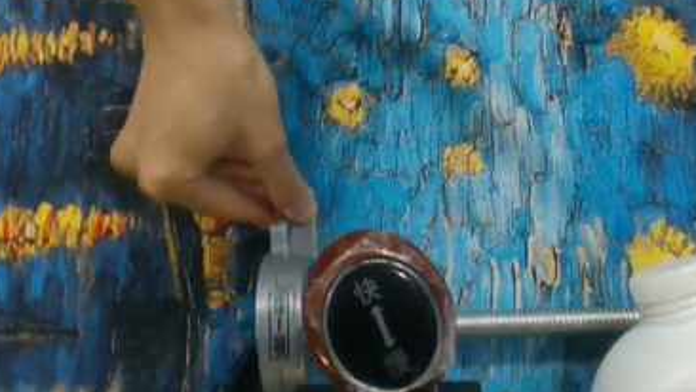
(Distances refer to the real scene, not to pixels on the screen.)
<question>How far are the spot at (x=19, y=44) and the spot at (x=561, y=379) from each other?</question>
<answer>37.5 cm</answer>
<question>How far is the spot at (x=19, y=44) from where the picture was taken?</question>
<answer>53.3 cm</answer>
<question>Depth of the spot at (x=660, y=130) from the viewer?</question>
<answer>48.6 cm</answer>
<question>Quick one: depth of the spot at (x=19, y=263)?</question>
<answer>51.4 cm</answer>
